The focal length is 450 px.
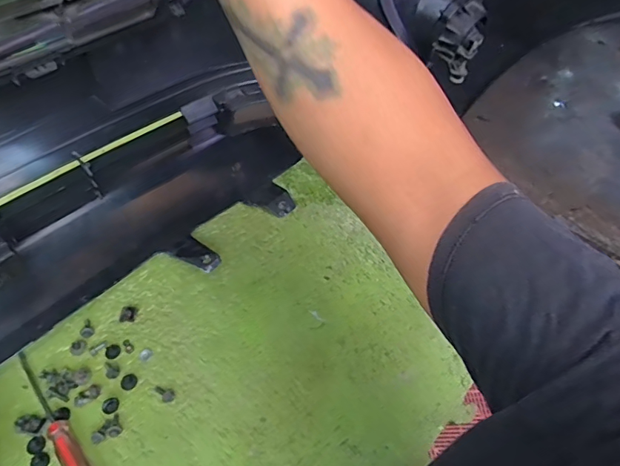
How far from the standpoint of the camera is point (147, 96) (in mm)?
579

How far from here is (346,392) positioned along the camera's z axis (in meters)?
0.55

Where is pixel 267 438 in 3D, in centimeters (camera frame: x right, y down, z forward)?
(-4.9, 23.6, 51.4)

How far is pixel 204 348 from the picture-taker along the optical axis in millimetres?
568

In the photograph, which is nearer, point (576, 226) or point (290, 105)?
point (290, 105)

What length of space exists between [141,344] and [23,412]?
0.481 ft

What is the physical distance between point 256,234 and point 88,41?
1.058ft

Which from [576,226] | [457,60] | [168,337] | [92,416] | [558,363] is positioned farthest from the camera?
[576,226]

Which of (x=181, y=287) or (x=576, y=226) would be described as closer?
(x=181, y=287)

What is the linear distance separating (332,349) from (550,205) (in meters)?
2.21

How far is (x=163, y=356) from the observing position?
0.57 meters

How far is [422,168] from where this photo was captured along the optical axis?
0.28 meters

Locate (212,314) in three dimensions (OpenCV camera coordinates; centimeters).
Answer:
(-12.9, 10.9, 59.3)

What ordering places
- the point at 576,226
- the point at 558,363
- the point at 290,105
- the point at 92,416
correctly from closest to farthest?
the point at 558,363, the point at 290,105, the point at 92,416, the point at 576,226

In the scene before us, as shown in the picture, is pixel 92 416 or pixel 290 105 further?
pixel 92 416

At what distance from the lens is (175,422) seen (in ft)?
1.71

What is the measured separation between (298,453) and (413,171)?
1.235ft

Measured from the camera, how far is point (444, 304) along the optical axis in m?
0.27

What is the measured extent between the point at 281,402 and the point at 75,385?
25.1 centimetres

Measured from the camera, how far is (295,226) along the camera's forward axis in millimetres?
679

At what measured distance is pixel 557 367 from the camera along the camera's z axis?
0.23 meters

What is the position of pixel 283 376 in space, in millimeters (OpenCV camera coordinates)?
(-33, 177, 552)

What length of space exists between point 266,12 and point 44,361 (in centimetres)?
51.4
